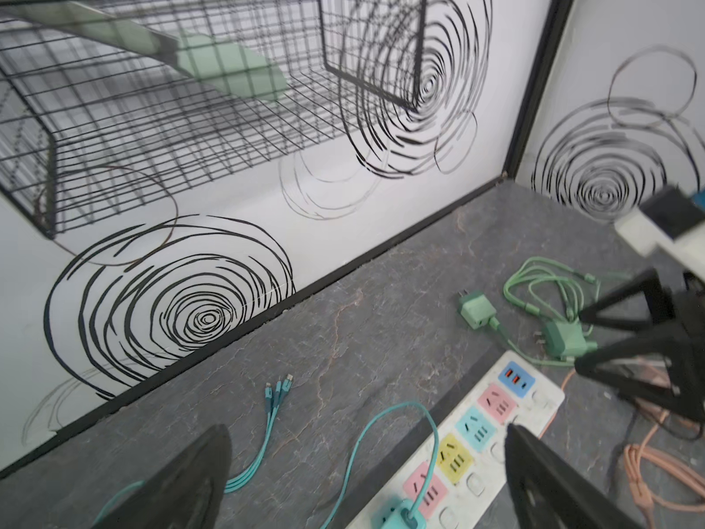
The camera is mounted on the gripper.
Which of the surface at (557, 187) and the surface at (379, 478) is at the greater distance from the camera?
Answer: The surface at (557, 187)
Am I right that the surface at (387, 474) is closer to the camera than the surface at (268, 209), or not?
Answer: Yes
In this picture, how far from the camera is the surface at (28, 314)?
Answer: About 35.2 centimetres
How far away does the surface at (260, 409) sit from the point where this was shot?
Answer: About 39.7 centimetres
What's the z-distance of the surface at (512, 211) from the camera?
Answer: About 63.2 centimetres
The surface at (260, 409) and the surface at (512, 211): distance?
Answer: About 60.1 centimetres
